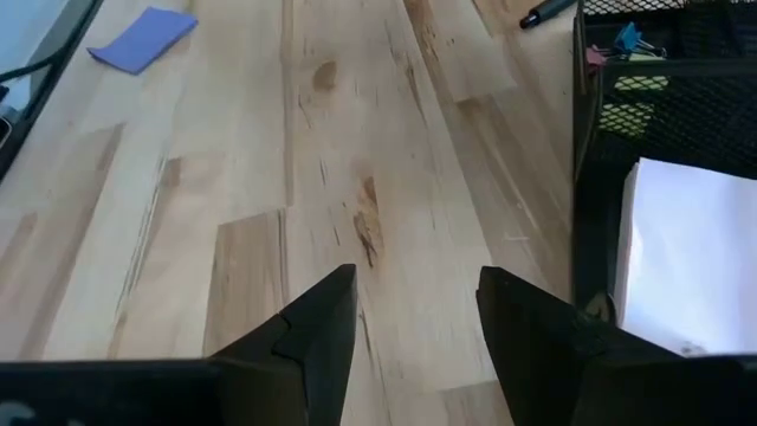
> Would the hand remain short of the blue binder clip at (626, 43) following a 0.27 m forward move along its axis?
no
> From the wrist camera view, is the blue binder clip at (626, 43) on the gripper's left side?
no
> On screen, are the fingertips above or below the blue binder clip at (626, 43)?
below
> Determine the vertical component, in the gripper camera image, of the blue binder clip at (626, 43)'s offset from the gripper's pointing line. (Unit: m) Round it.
0.07 up
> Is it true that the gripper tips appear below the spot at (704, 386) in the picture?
no
